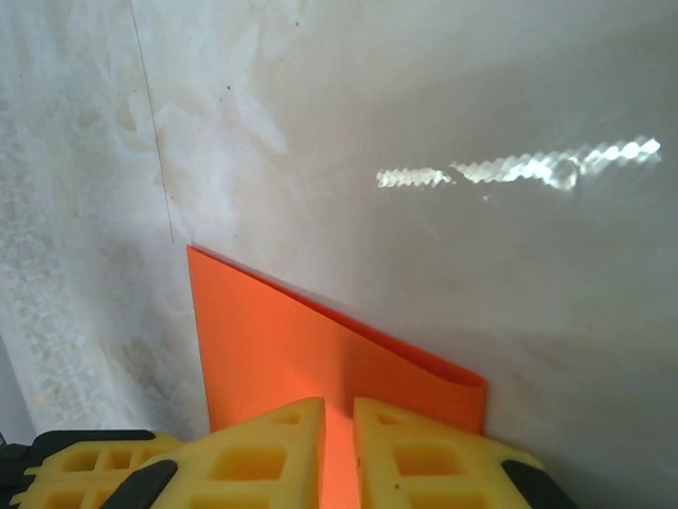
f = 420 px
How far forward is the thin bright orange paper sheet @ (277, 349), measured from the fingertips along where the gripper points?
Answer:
The thin bright orange paper sheet @ (277, 349) is 0.020 metres ahead.
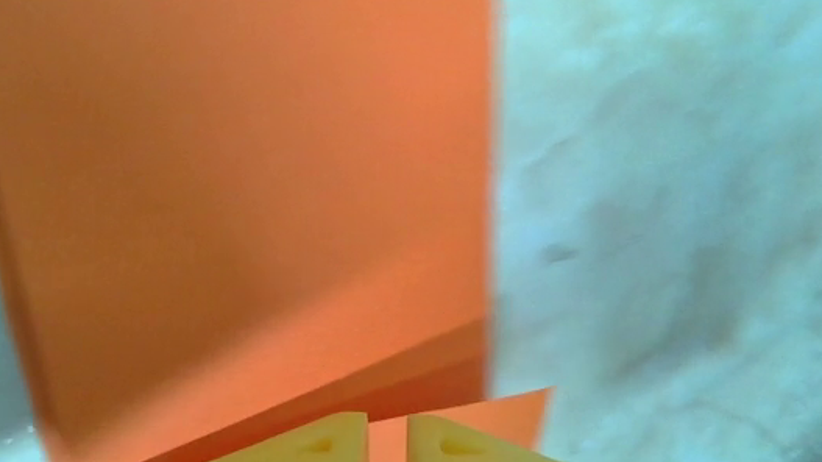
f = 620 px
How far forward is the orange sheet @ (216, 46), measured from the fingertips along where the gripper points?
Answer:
The orange sheet @ (216, 46) is 0.031 metres ahead.
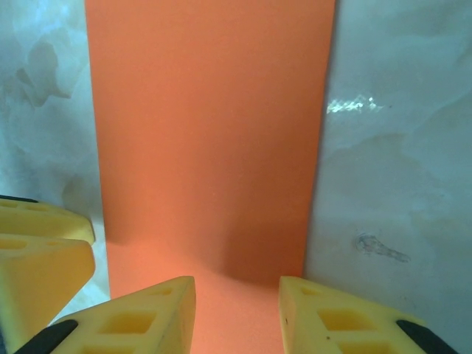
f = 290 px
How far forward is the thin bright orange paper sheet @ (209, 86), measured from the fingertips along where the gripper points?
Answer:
The thin bright orange paper sheet @ (209, 86) is 0.031 metres ahead.
